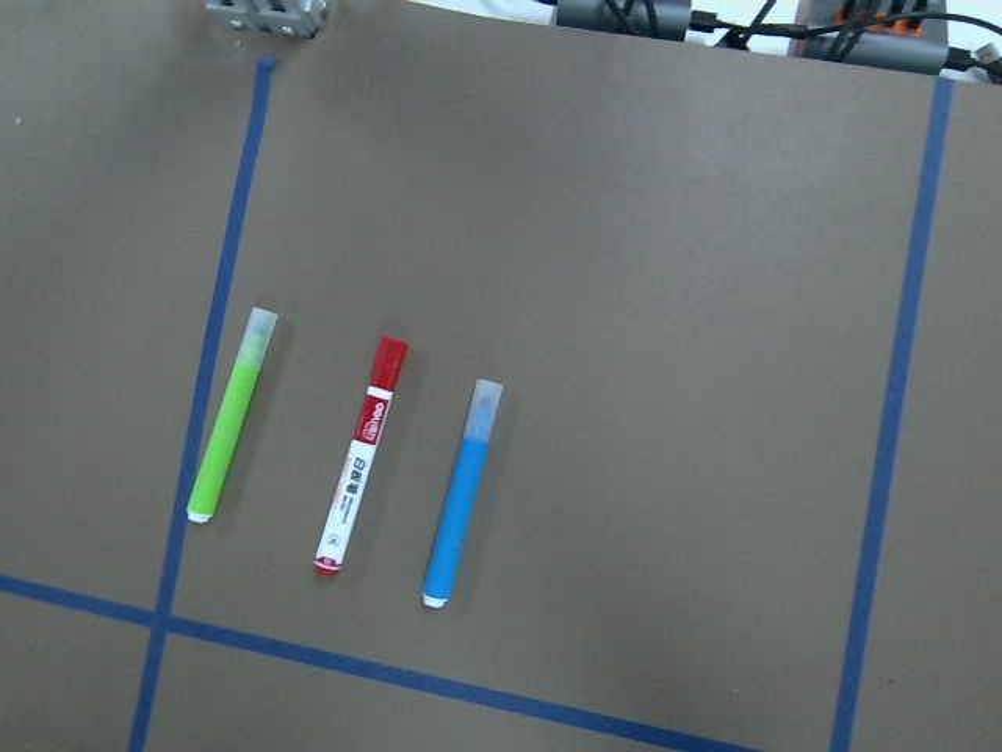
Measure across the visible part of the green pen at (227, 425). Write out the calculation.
Actual size ≈ 13.2 cm
Edges: (196, 522), (264, 310)
Size in pixels = √((264 - 196)² + (522 - 310)²) = 223 px
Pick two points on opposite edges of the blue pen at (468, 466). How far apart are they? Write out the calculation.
Actual size ≈ 13.2 cm
Edges: (433, 606), (490, 381)
Size in pixels = √((490 - 433)² + (606 - 381)²) = 232 px
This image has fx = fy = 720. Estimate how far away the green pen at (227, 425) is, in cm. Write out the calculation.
Distance from the camera = focal length × actual size / size in pixels = 720 × 13.2 / 223 = 42.6 cm
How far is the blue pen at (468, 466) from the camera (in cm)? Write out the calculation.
Distance from the camera = focal length × actual size / size in pixels = 720 × 13.2 / 232 = 41.0 cm
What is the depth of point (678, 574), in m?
0.404
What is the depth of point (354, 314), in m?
0.436
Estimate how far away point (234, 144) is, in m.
0.453
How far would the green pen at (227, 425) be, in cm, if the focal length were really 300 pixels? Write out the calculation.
Distance from the camera = focal length × actual size / size in pixels = 300 × 13.2 / 223 = 17.8 cm
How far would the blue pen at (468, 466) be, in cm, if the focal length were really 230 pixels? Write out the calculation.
Distance from the camera = focal length × actual size / size in pixels = 230 × 13.2 / 232 = 13.1 cm
